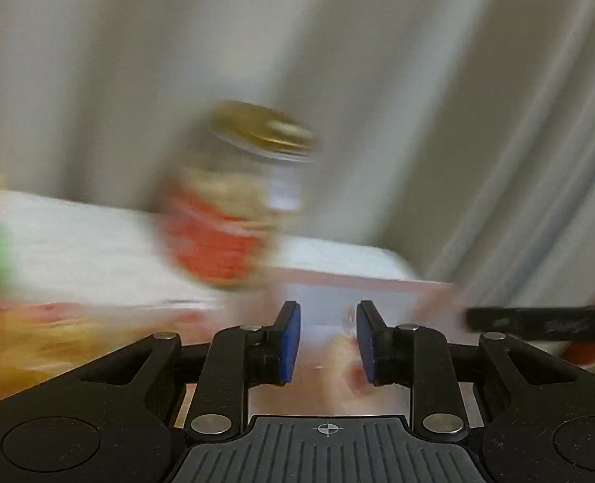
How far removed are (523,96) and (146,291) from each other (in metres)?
0.442

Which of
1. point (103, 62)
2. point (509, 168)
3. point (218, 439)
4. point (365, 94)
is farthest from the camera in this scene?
point (509, 168)

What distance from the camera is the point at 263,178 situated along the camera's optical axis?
12.48 inches

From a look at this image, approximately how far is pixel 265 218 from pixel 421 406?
10.20 inches

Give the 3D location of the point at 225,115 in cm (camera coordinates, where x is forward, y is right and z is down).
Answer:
(30.3, -5.9, -10.0)

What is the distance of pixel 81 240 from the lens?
1.010 feet

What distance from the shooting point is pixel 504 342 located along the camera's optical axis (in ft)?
0.277

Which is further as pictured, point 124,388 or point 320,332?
point 320,332

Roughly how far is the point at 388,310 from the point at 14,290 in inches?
12.83

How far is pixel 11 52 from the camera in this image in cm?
23.1

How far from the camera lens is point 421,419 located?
63 mm

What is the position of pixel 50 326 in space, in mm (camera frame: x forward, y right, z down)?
(160, -120, 43)

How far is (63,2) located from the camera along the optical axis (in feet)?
0.761

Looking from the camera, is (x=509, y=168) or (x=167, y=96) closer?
(x=167, y=96)

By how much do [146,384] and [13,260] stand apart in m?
0.269

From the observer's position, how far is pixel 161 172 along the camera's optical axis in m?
0.356

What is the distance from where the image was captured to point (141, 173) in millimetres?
354

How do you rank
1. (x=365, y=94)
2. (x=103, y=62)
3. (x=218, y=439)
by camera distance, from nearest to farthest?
(x=218, y=439) → (x=103, y=62) → (x=365, y=94)

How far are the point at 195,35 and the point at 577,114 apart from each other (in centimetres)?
45.7

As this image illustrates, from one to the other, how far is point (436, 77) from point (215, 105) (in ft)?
0.800

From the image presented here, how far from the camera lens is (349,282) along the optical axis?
0.325m

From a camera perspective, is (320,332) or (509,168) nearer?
(320,332)

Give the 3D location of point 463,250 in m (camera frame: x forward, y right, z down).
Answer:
(0.518, 0.232, 0.014)
